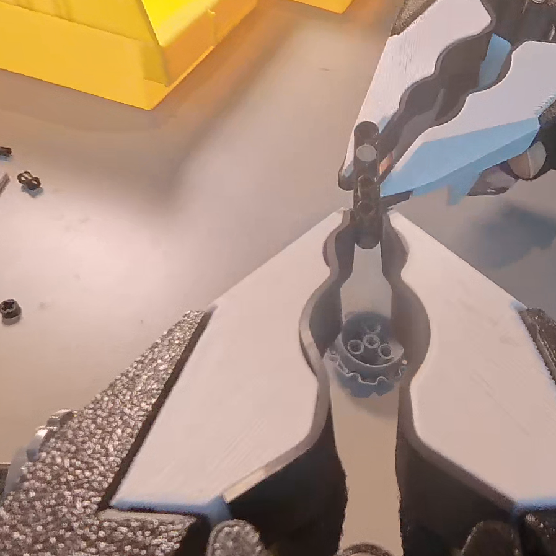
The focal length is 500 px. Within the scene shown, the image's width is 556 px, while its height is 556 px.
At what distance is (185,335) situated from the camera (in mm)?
96

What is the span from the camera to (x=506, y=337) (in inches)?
3.31

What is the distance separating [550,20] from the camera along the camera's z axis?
0.17 meters

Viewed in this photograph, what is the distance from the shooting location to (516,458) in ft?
0.21

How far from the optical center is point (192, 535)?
64mm

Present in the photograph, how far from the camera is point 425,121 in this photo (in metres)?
0.19

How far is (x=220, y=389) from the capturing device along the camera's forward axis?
0.08 meters

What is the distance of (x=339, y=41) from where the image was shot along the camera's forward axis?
0.42 metres
